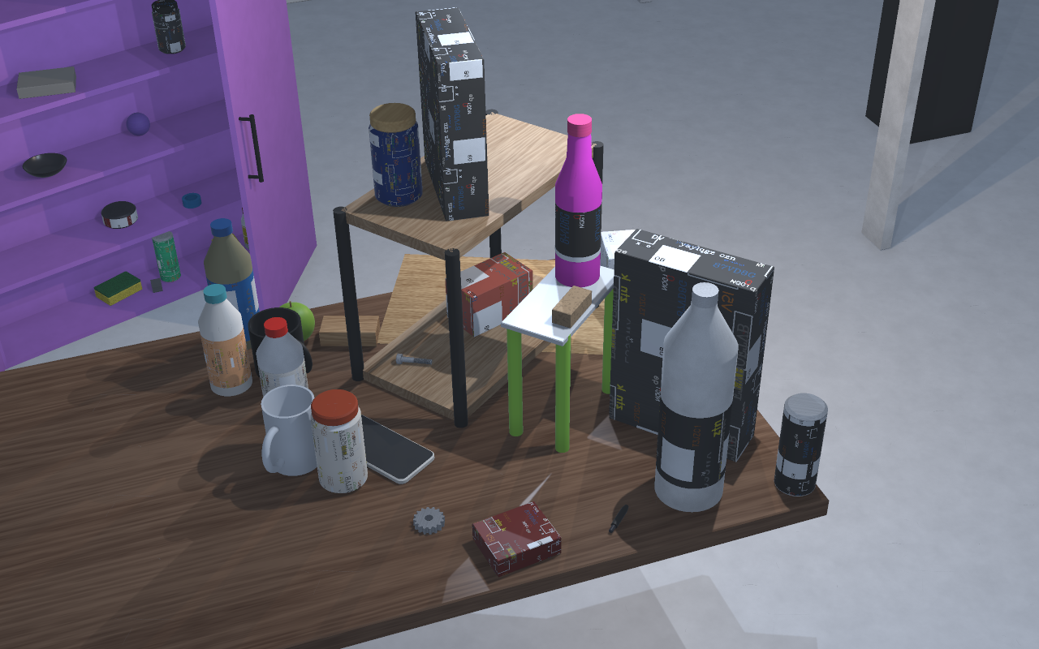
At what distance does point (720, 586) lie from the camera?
8.278 feet

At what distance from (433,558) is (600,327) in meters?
0.527

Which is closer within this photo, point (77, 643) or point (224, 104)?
point (77, 643)

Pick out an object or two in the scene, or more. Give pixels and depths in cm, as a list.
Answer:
- box [516,539]: 156.2 cm

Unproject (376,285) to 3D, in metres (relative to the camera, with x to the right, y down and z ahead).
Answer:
(-0.376, -0.103, 3.394)

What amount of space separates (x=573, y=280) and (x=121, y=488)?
650mm

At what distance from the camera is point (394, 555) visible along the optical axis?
5.190ft

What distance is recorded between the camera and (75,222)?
3.240m

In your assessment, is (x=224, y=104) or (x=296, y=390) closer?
(x=296, y=390)

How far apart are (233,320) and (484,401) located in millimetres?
365

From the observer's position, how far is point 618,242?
79.58 inches

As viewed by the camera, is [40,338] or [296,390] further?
[40,338]

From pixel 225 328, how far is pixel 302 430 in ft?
0.694

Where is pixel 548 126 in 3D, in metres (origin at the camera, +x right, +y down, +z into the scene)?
(0.092, -0.629, 4.108)

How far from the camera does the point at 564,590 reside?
2522mm

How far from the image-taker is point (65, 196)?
3.190 meters

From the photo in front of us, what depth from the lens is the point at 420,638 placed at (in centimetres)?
242.9

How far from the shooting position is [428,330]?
1930 millimetres
